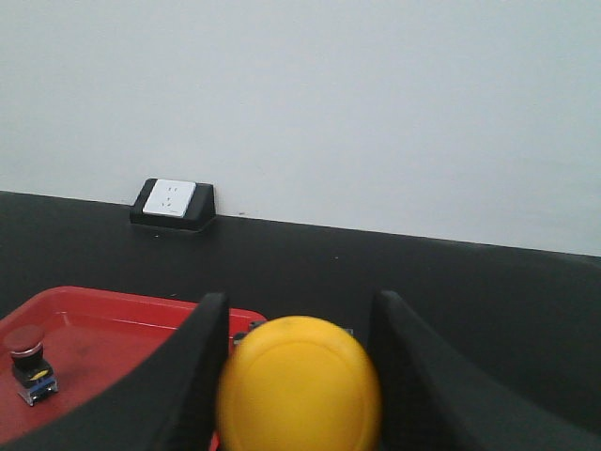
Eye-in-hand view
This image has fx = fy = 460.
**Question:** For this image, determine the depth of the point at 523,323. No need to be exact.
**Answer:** Around 66 centimeters.

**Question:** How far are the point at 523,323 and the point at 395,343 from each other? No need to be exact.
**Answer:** Around 65 centimeters.

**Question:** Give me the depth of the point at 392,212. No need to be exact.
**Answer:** Around 91 centimeters.

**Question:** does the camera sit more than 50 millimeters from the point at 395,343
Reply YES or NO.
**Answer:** YES.

